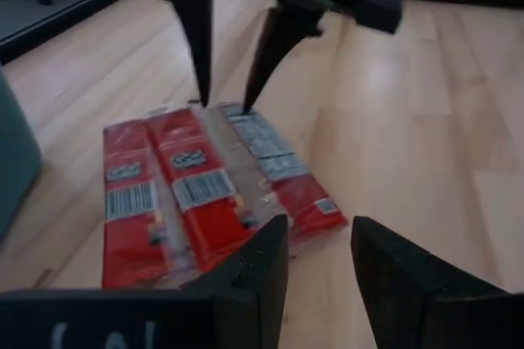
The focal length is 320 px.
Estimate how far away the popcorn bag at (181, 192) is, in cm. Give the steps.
Actual span ≈ 14.0 cm
Edges: (105, 214), (299, 160)
Span in pixels = √((299 - 105)² + (214 - 160)²) = 201 px
Distance from the camera = focal length × actual span / span in pixels = 320 × 14.0 / 201 = 22.3 cm
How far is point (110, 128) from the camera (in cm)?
27.2
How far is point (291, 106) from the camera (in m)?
0.320
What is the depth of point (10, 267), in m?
0.193
